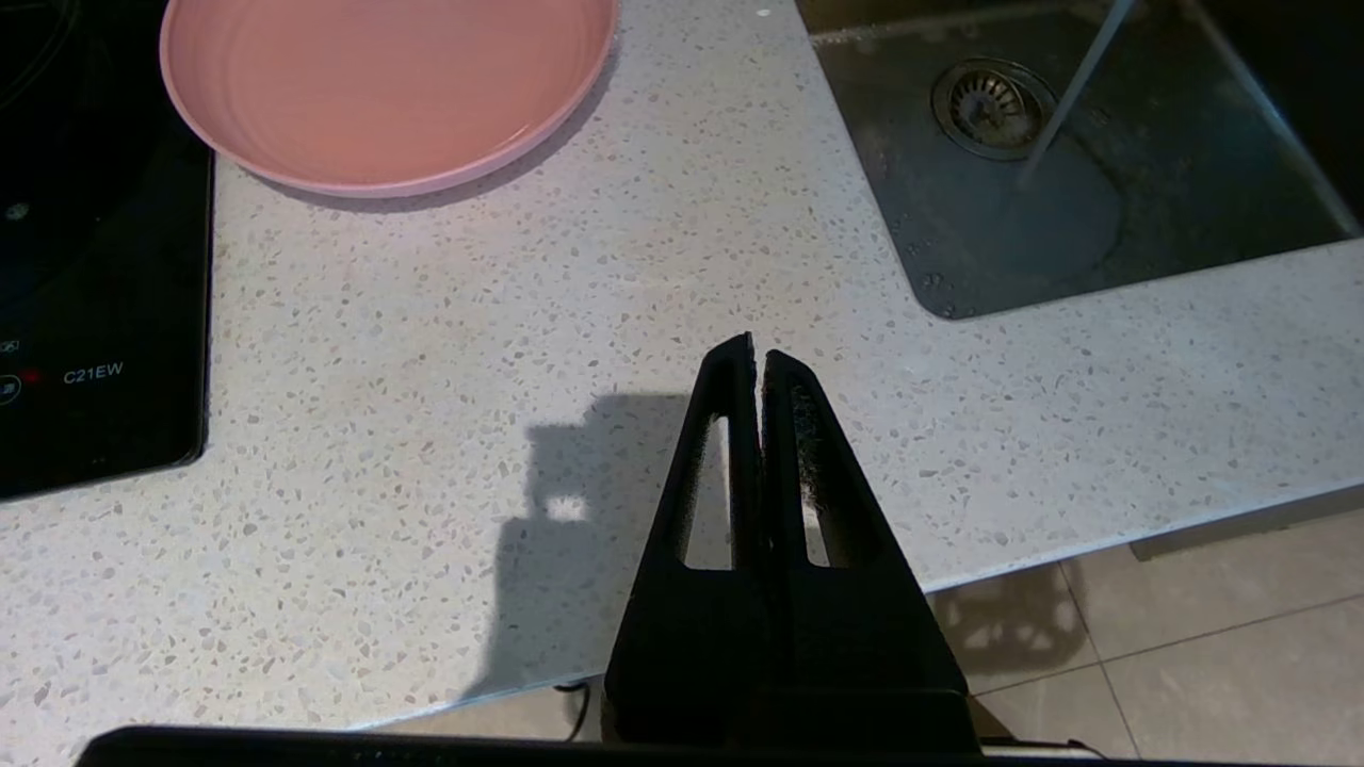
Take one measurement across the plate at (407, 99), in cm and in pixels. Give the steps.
Physical span: about 17.8 cm
Edge pixels: (171, 99), (582, 99)
Span in pixels = 582 - 171 = 411 px
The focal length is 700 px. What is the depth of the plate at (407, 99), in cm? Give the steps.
Distance from the camera = focal length * physical span / span in pixels = 700 * 17.8 / 411 = 30.3 cm
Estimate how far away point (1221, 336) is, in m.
0.302
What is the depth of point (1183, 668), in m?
0.989
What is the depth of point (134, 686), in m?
0.242
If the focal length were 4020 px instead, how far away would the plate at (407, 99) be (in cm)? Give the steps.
Distance from the camera = focal length * physical span / span in pixels = 4020 * 17.8 / 411 = 174.1 cm
